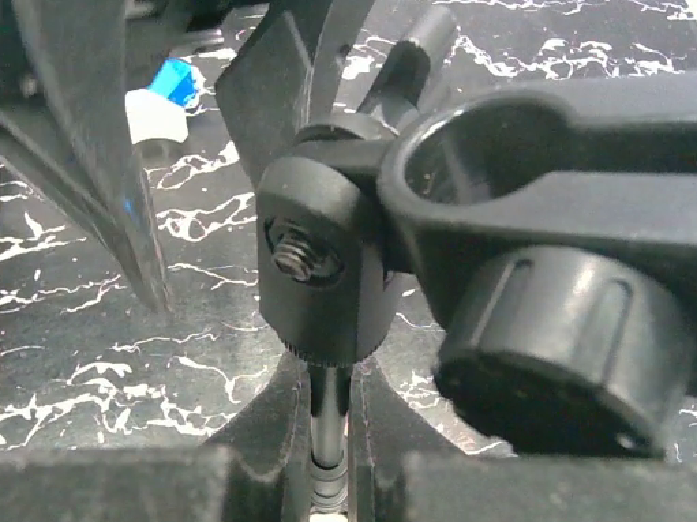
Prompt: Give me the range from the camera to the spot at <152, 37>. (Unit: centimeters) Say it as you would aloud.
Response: sixteen centimetres

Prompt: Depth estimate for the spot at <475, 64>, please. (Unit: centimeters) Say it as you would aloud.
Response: fifty-two centimetres

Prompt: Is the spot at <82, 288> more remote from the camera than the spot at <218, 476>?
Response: yes

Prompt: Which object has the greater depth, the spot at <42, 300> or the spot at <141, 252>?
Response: the spot at <42, 300>

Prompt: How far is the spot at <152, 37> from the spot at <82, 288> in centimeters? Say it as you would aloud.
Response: twenty-six centimetres

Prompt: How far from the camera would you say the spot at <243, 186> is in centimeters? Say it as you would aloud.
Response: forty-two centimetres

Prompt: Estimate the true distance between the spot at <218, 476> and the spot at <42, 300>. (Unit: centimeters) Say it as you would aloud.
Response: thirty-eight centimetres

